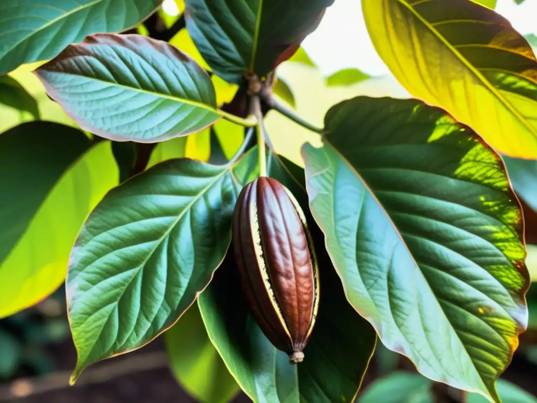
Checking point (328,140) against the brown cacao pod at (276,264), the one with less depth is the brown cacao pod at (276,264).
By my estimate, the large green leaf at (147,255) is 66.0 cm from the camera.
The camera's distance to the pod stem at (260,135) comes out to 73.1 cm.
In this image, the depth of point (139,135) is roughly 64.4 cm.
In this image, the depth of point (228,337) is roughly 66.1 cm.
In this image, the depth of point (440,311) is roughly 65.4 cm.
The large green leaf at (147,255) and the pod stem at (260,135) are 17.5 cm apart.
